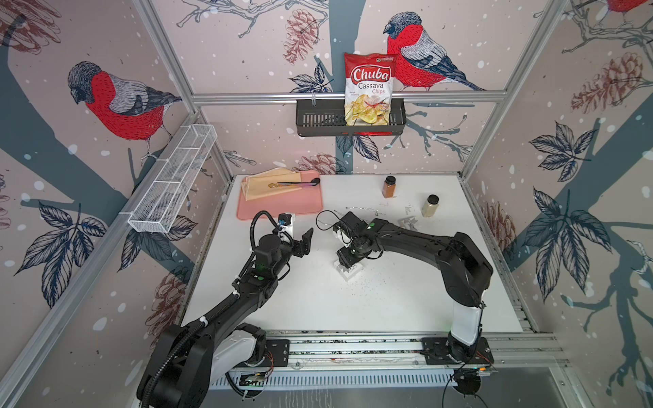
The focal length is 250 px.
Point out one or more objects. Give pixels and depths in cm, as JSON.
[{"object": "beige cloth", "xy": [255, 186], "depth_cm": 118.5}, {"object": "iridescent black spoon", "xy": [316, 181], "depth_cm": 118.7}, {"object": "pale spice jar", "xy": [429, 209], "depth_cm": 102.4}, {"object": "white mesh shelf", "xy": [172, 175], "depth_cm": 80.1}, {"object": "orange spice jar", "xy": [389, 188], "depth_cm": 110.4}, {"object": "black wire basket", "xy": [315, 117], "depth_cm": 95.5}]
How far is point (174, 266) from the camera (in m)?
0.88
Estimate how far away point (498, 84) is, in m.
0.92
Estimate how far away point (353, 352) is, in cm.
75.9
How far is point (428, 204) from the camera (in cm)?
100.9
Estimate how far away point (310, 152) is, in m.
1.18
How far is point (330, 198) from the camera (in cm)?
113.5
